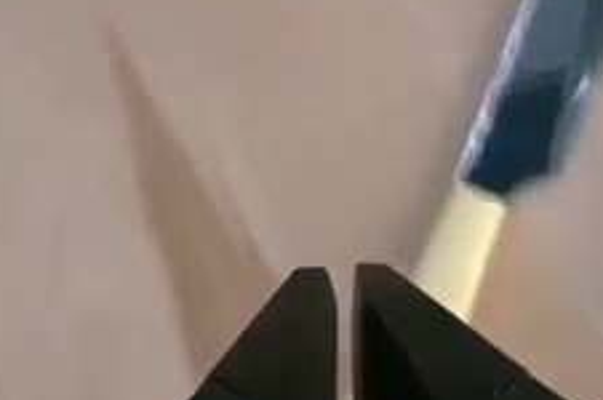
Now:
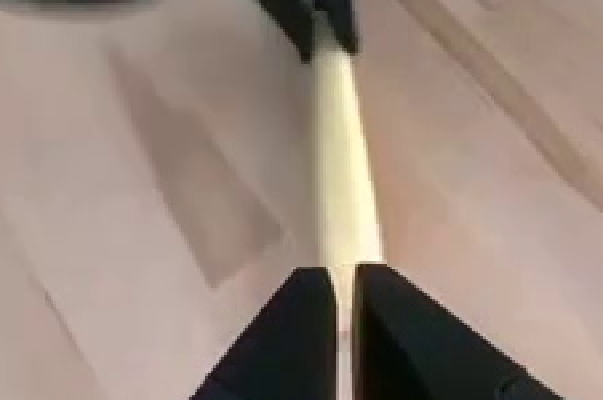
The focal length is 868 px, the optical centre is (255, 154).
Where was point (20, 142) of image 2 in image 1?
out of view
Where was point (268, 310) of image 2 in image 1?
on the gripper
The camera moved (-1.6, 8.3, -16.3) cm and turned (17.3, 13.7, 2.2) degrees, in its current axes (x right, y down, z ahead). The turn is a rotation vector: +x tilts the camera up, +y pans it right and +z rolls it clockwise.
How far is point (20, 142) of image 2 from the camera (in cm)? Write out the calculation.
In image 1: out of view, so can't triangulate
Estimated depth ≈ 34.1 cm
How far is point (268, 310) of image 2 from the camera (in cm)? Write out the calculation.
In image 1: it moves with the camera, so can't triangulate
Estimated depth ≈ 9.1 cm
